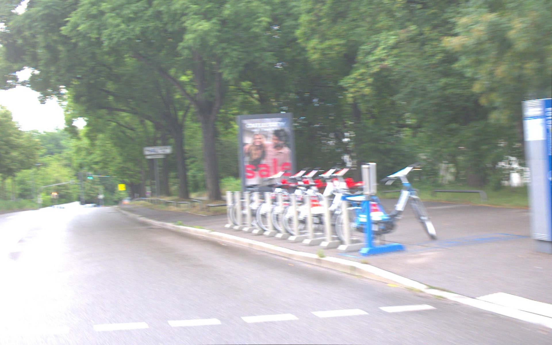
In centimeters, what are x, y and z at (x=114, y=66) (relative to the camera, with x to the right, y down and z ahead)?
(-770, -490, 4762)

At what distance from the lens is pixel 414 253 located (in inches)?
520

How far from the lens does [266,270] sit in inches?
544

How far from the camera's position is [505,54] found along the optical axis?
17.7m

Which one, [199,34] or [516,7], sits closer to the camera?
[516,7]

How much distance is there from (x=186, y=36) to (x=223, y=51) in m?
1.67

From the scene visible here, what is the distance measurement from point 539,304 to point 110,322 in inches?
161

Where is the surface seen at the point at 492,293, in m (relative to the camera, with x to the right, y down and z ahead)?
(2.22, 1.26, 10.01)

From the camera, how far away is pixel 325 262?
537 inches

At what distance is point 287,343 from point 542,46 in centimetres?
1016

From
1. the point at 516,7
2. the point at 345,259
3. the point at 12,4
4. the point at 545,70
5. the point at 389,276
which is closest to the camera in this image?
the point at 389,276

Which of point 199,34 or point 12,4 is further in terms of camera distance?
point 12,4

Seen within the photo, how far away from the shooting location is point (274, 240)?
17306mm

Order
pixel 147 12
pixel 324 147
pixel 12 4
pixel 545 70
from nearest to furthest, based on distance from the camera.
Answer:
pixel 545 70, pixel 147 12, pixel 12 4, pixel 324 147

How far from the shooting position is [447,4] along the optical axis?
22385 mm

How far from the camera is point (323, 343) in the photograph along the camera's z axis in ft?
26.4

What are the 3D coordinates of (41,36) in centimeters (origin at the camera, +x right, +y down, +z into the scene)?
(-745, -423, 3156)

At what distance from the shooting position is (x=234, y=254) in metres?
16.3

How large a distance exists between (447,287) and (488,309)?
1.29m

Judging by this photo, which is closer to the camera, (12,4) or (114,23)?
(114,23)

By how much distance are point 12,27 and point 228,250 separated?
15514 millimetres

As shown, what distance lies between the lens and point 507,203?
20407 millimetres

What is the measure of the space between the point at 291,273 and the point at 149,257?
13.2 ft
